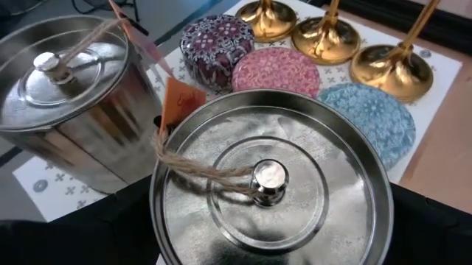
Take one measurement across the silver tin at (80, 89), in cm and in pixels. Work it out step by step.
True size: about 9.2 cm
Endpoints: (80, 15), (80, 179)
Size in the image = 179 - 15 = 164 px
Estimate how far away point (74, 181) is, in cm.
17.6
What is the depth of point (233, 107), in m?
0.096
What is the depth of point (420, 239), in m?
0.065
